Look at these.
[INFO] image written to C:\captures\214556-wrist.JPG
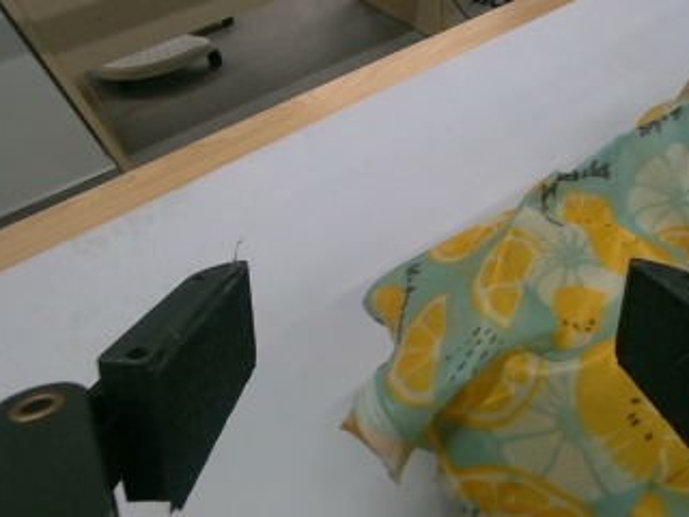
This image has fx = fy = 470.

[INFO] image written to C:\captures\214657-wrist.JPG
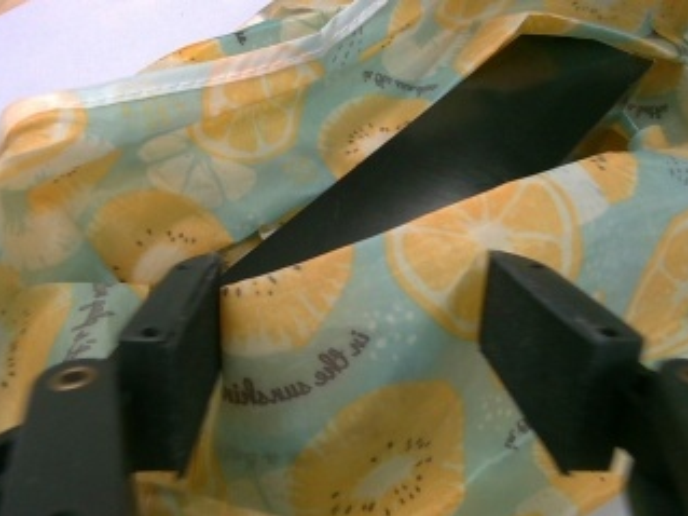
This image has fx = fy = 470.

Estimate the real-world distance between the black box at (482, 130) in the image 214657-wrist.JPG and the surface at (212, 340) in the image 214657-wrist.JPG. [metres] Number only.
0.125
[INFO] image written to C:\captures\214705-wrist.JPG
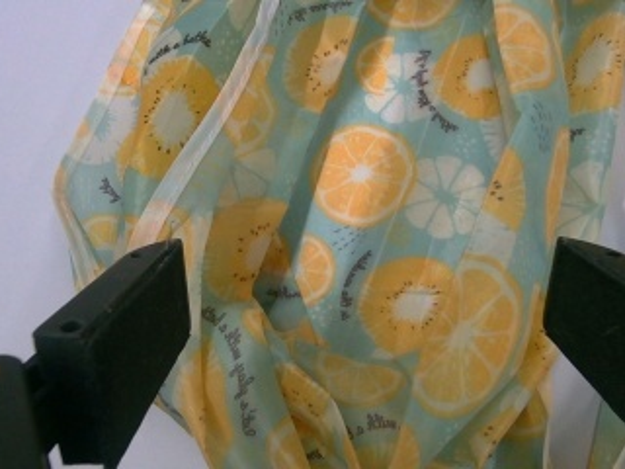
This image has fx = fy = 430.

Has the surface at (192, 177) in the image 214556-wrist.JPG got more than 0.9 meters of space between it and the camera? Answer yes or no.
No
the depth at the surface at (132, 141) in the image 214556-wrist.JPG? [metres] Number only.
1.505
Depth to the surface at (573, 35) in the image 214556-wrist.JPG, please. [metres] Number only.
0.423
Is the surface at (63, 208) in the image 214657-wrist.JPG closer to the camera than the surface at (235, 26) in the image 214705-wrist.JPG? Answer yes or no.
Yes
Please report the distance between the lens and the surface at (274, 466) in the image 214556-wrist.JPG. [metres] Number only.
0.224
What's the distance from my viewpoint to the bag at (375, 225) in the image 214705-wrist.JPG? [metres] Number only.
0.203
